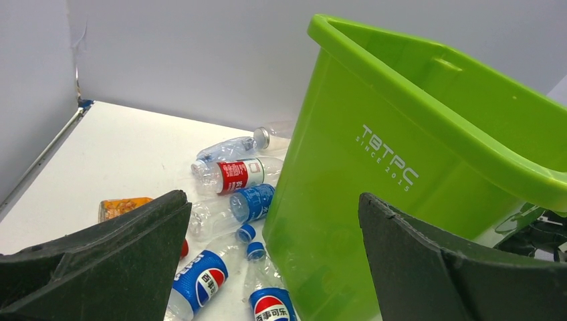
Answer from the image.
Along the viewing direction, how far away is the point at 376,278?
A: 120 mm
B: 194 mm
A: 120 mm
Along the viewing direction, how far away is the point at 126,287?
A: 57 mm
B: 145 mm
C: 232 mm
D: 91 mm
D: 91 mm
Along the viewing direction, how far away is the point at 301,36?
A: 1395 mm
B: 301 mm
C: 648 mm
C: 648 mm
